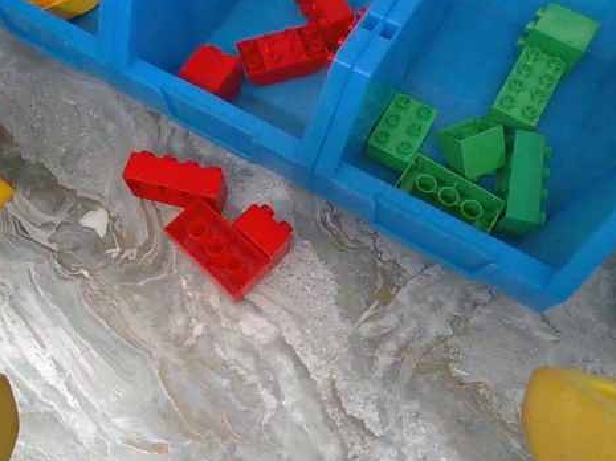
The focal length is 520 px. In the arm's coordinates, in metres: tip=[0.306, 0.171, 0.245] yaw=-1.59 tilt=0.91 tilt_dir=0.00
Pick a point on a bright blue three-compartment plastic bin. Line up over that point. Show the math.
Bright blue three-compartment plastic bin: at (423, 224)
Spot straight below the gripper: (281, 440)
Gap right in the picture ≈ 0.083 m
Gap up in the picture ≈ 0.108 m
Picture right, in the arm's axes = (cos(yaw), sin(yaw)) = (cos(-1.59), sin(-1.59)) = (-0.019, -1.000)
Picture up, in the arm's axes = (-sin(yaw), cos(yaw)) = (1.000, -0.019)
Move = gap right × picture right + gap up × picture up = 0.083 × (-0.019, -1.000) + 0.108 × (1.000, -0.019) = (0.106, -0.085) m
Goal = tip + move = (0.306, 0.171) + (0.106, -0.085) = (0.412, 0.086) m
Distance to move = √(0.106² + (-0.085)²) = 0.136 m
Lined up before moving (within 0.02 m)? 0.136 ≥ 0.02, so no
